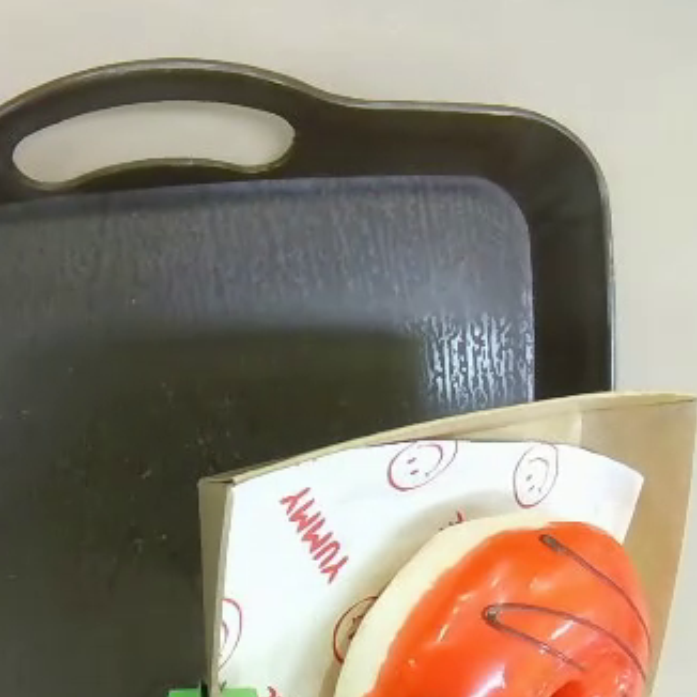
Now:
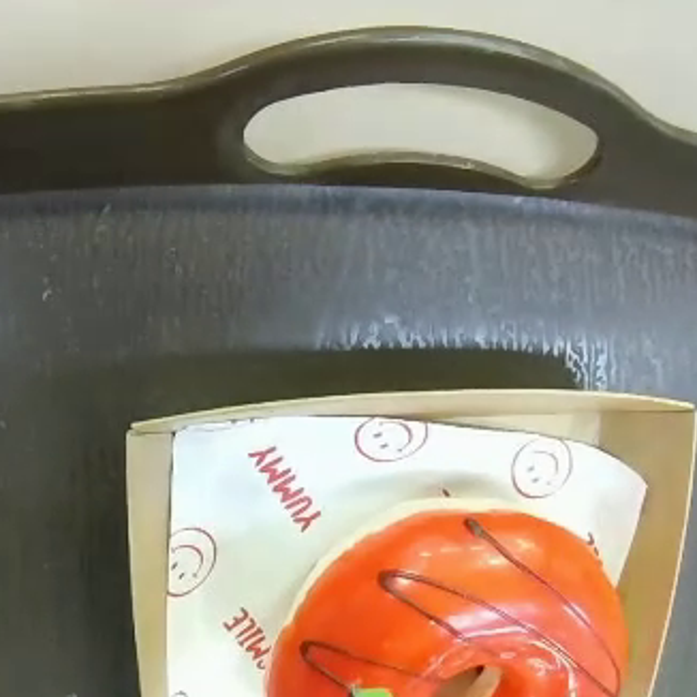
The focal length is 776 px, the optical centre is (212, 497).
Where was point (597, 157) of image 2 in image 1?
[294, 137]
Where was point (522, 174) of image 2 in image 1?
[237, 162]
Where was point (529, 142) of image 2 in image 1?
[233, 134]
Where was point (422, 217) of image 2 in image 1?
[162, 208]
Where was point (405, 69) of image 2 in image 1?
[112, 97]
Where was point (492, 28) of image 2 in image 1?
[211, 54]
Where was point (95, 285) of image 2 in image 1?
out of view
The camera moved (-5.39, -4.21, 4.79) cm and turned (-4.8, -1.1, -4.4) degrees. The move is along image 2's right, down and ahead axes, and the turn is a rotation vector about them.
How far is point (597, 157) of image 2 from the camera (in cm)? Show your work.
Same point in image 1: (294, 137)
Lens distortion: too large to triangulate
Depth by eye ≈ 15.7 cm
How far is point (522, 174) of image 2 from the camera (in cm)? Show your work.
Same point in image 1: (237, 162)
Lens distortion: too large to triangulate
Depth by eye ≈ 16.9 cm
